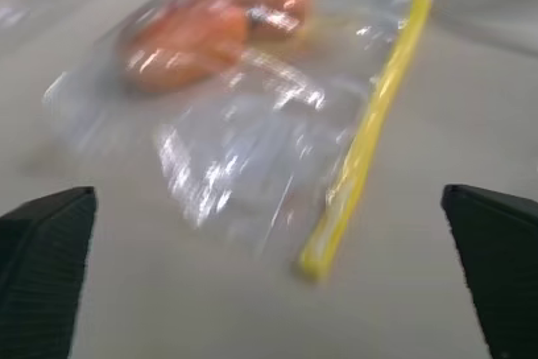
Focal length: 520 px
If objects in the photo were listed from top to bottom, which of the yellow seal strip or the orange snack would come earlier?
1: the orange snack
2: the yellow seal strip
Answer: 1
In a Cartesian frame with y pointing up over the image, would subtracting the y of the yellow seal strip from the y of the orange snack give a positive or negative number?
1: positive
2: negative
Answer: 1
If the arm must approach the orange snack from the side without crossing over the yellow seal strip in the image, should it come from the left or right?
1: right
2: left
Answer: 2
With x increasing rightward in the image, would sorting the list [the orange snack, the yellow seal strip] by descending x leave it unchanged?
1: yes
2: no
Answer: 2
